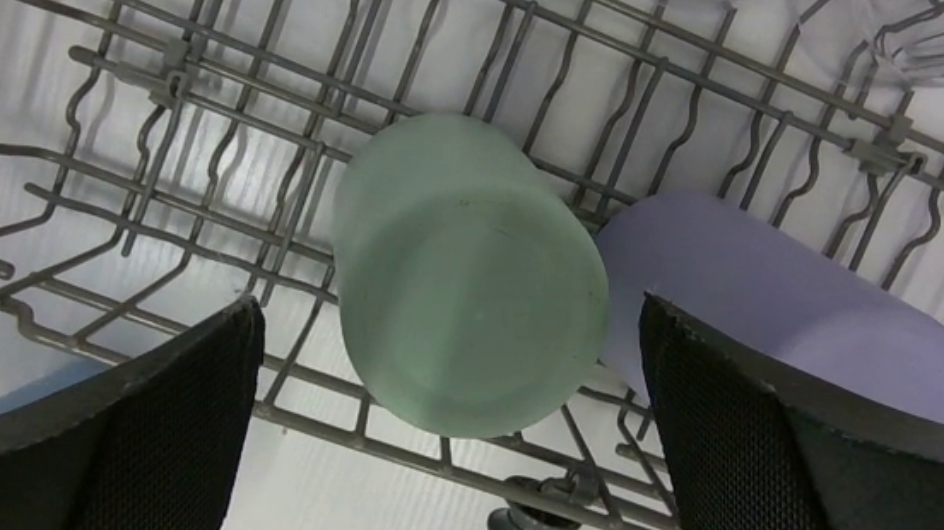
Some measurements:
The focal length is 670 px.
(1) If someone said the green cup at (x=472, y=286) is to the right of the lilac cup at (x=686, y=248) in this photo, would they be right?
Solution: No.
(2) Placing a thin print of this photo face up on a lightbox and looking down, which side would the lilac cup at (x=686, y=248) appear on: right or left?
Solution: Right.
(3) If the lilac cup at (x=686, y=248) is ranked as more distant from the camera than the green cup at (x=472, y=286), is that ranking wrong or correct?
Solution: Correct.
(4) If the green cup at (x=472, y=286) gets picked up only if it is not farther from the camera than the lilac cup at (x=686, y=248), does the green cup at (x=472, y=286) get picked up?
Solution: Yes.
(5) Is the dish rack at (x=291, y=108) farther from the left or right edge of the photo?
Solution: Right.
